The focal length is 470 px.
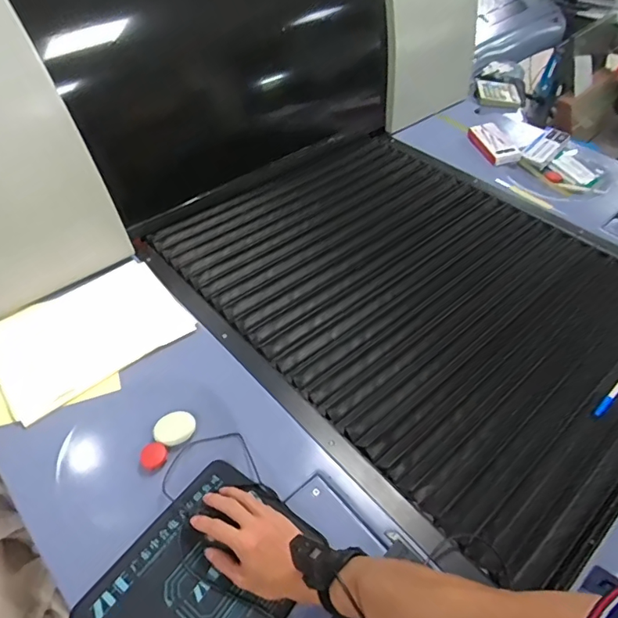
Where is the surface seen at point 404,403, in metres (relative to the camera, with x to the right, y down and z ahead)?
(0.156, 0.154, 0.774)

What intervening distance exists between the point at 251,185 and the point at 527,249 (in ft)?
2.125

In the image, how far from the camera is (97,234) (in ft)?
2.991

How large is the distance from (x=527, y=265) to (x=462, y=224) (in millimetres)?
170

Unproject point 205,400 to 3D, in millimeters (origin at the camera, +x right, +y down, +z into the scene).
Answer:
(-167, 148, 765)

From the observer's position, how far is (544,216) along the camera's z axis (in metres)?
1.093

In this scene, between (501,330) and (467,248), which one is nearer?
(501,330)

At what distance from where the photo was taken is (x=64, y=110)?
2.586 ft

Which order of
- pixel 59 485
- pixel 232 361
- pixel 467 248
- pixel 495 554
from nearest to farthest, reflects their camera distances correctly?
pixel 495 554 → pixel 59 485 → pixel 232 361 → pixel 467 248

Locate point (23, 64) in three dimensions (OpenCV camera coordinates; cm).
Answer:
(-44.7, -38.3, 74.4)

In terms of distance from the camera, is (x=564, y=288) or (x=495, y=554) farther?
(x=564, y=288)

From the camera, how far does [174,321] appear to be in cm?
86.6

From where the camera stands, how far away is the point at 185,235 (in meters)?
1.060

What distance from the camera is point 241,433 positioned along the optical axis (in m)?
0.714

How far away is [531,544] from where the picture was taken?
0.615 m

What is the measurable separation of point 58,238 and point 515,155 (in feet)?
3.523

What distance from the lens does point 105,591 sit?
1.875 ft

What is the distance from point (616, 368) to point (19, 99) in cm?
108.2

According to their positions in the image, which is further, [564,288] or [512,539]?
[564,288]

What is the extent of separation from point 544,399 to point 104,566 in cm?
68.3

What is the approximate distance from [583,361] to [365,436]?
408 millimetres

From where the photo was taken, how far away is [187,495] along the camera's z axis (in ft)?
2.121

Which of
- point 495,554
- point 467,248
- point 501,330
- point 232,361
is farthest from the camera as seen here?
point 467,248
